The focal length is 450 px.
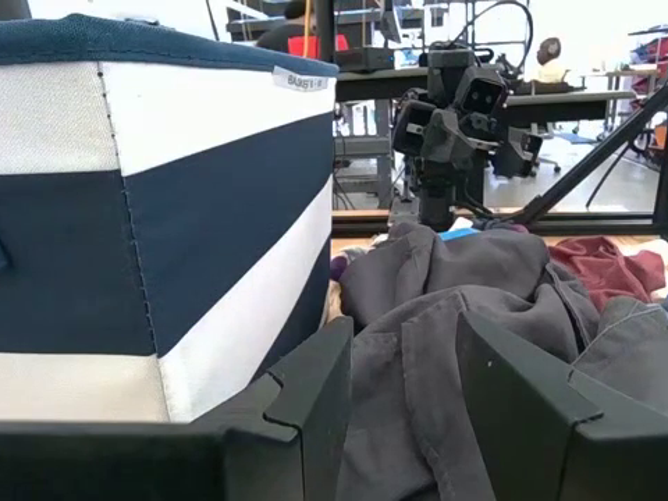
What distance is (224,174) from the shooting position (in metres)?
0.20

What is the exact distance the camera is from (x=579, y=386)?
2.54 inches

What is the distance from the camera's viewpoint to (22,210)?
0.463 ft

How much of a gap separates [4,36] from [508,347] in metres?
0.14

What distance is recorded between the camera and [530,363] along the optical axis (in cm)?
7.3

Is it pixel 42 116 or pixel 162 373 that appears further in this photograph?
pixel 162 373

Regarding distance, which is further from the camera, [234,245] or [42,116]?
[234,245]

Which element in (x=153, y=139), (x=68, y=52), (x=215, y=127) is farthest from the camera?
(x=215, y=127)

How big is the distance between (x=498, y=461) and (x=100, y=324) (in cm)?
13.4

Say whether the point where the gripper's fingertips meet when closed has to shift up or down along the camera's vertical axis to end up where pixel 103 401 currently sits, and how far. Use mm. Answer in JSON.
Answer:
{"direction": "down", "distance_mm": 36}

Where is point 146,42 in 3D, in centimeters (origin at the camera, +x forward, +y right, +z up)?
(14.1, -5.6, 6.3)

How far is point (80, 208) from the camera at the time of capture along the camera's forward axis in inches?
5.46

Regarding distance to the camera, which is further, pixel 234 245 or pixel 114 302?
pixel 234 245

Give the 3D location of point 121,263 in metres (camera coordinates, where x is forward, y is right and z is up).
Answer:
(0.146, -0.066, -0.004)

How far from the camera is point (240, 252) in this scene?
8.93 inches

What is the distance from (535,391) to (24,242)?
15.1cm

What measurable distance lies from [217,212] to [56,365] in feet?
0.27

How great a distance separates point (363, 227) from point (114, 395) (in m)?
0.65

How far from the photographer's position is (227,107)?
0.20m

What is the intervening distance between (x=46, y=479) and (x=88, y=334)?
13.8cm

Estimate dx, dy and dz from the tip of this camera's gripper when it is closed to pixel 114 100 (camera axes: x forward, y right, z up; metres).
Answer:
(0.020, -0.079, 0.061)

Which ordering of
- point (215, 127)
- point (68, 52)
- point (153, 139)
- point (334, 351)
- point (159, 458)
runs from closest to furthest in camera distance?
1. point (159, 458)
2. point (334, 351)
3. point (68, 52)
4. point (153, 139)
5. point (215, 127)

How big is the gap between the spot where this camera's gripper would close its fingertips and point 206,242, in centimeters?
11.2

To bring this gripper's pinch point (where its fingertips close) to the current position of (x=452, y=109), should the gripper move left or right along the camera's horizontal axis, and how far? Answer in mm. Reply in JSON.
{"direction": "right", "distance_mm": 131}

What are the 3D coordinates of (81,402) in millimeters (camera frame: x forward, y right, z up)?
(174, -94, -57)

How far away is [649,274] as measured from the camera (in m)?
0.43

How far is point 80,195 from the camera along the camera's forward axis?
0.449 feet
